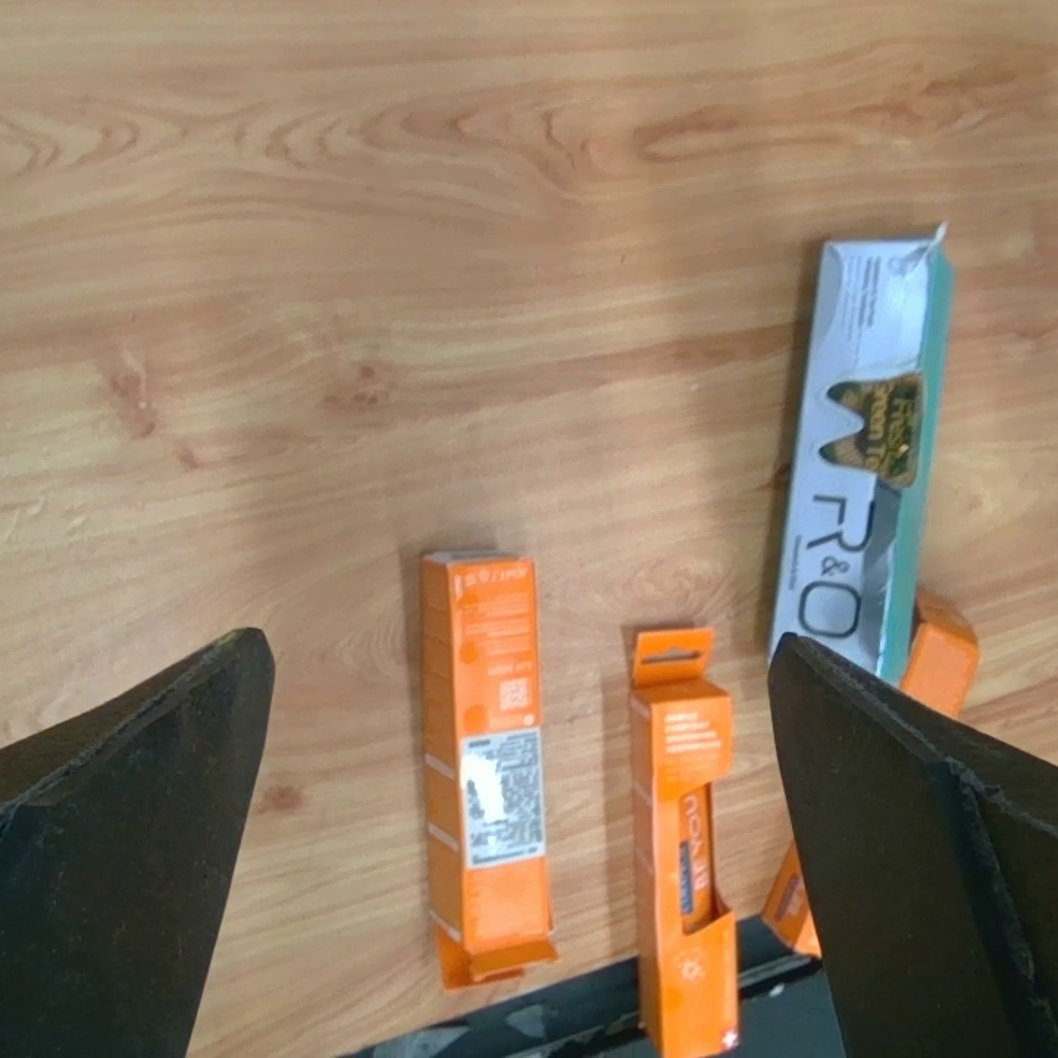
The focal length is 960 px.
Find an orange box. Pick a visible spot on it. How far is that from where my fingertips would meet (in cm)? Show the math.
Where the fingertips would meet: at (520, 660), depth ≈ 14.9 cm
Orange box: at (482, 692), depth ≈ 37.4 cm
Ahead = object depth - fingertip depth = 37.4 - 14.9 = 22.5 cm
Right of the fingertips ≈ -1.6 cm
Down from the fingertips ≈ 4.2 cm
Straight-line distance = √(ahead² + right² + down²) = √(22.5² + (-1.6)² + 4.2²) = 22.9 cm
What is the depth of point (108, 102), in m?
0.357
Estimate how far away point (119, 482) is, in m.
0.365
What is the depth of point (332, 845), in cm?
39.5
